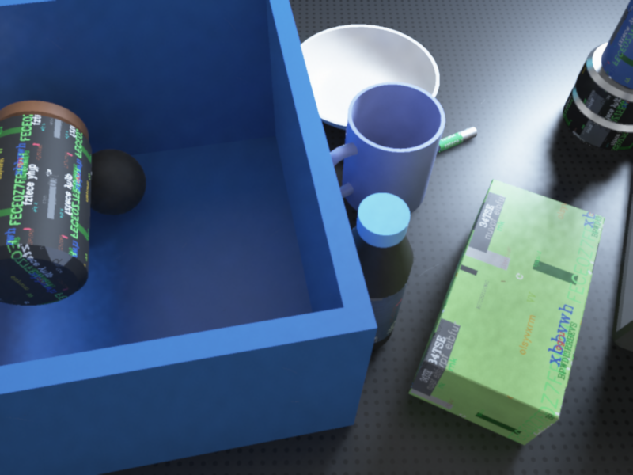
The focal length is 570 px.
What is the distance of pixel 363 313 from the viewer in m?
0.271

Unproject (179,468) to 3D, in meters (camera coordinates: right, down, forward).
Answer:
(-0.095, 0.160, 0.392)

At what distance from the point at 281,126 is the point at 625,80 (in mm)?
303

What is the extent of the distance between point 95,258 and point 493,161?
37.7 centimetres

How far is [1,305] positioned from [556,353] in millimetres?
419

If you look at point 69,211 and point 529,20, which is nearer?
point 69,211

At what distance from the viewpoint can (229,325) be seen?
448mm

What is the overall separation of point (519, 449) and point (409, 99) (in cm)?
28.8

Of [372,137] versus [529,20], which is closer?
[372,137]

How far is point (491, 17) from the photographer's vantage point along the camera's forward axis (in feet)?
2.198

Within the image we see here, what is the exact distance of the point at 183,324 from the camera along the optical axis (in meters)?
0.448

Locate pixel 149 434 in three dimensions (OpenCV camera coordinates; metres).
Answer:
(-0.099, 0.117, 0.337)

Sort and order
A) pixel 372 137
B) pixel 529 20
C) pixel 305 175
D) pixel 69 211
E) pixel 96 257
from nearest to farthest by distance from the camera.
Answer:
pixel 305 175, pixel 69 211, pixel 96 257, pixel 372 137, pixel 529 20

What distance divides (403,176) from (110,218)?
0.853 ft

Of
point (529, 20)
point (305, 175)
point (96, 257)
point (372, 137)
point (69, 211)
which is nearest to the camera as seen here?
point (305, 175)

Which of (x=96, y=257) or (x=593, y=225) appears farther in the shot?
(x=96, y=257)

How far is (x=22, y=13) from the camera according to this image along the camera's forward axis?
40.6 cm

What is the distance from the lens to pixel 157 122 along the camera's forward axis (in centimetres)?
51.5

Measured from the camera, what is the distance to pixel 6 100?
1.526ft

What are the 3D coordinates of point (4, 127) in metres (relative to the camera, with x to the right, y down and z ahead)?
(-0.222, -0.078, 0.403)

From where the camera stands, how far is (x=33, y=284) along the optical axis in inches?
14.88

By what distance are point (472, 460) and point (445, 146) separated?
0.287 m

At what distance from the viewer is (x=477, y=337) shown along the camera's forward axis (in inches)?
14.74
